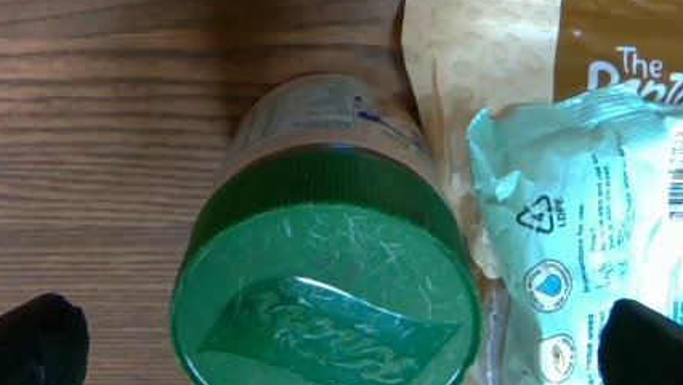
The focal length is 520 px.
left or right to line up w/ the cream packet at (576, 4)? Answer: The answer is right.
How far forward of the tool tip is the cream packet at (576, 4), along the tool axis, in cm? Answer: 7.5 centimetres or so.
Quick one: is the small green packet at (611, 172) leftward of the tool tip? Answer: no
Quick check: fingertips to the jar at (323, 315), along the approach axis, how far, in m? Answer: Around 0.009 metres to go.
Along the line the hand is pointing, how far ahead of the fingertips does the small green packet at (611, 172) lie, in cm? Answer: 4.0 centimetres.
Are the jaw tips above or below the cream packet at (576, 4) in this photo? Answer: The jaw tips appear below the cream packet at (576, 4) in the photo.
